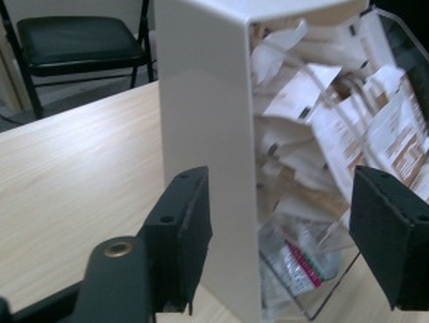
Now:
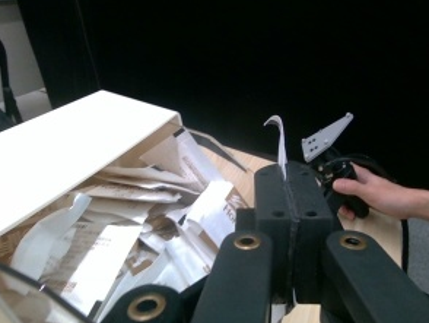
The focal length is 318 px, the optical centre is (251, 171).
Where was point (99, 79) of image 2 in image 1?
hidden
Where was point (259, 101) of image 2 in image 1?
hidden
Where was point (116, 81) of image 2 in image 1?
hidden
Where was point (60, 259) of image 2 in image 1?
[272, 77]
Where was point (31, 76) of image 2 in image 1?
hidden
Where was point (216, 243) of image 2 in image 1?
[392, 107]
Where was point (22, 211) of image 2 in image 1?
[273, 12]
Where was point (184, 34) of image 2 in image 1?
out of view
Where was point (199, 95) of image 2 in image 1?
hidden
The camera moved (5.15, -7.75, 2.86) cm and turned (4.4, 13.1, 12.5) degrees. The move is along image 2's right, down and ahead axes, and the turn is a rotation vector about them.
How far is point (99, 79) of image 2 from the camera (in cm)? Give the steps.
Match in image 1: hidden, so can't triangulate
Estimated depth ≈ 143.5 cm
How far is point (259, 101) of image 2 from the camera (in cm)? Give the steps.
Match in image 1: hidden, so can't triangulate
Estimated depth ≈ 87.7 cm
